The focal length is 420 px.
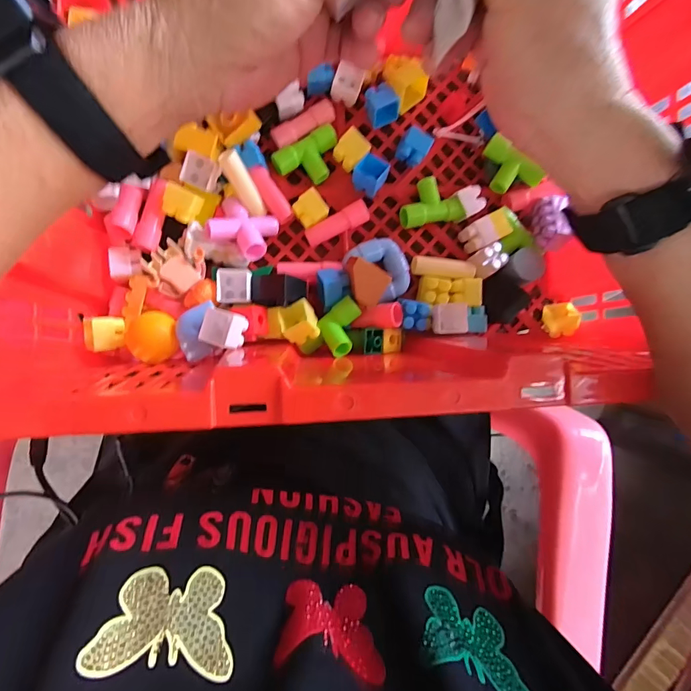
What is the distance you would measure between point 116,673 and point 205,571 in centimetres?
4.7

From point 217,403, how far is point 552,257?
0.331 m

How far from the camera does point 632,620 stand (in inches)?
18.29

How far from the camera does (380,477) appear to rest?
0.356 meters

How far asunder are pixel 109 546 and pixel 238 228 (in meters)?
0.234

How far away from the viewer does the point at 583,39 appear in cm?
17.1

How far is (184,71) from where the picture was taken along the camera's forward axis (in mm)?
175

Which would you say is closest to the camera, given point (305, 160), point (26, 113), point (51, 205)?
point (26, 113)

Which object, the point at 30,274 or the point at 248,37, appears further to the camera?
the point at 30,274

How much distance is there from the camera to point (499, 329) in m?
0.393

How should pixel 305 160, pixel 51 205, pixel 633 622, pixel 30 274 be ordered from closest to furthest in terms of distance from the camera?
pixel 51 205, pixel 30 274, pixel 305 160, pixel 633 622

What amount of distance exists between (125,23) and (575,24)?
6.93 inches

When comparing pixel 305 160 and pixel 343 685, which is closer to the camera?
pixel 343 685

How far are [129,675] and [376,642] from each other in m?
0.103

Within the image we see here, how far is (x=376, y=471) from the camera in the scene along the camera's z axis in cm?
35.7

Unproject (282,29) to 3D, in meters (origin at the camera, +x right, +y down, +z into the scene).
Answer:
(-0.027, -0.134, 0.178)

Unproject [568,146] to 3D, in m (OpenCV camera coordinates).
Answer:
(0.102, -0.091, 0.196)

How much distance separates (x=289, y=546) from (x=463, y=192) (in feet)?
1.013

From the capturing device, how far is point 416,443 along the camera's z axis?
0.412 meters

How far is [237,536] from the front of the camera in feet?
0.704

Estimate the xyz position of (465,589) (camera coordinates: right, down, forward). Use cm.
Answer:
(6.3, 12.9, 22.3)

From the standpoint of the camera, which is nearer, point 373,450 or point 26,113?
point 26,113

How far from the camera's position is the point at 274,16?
0.569ft
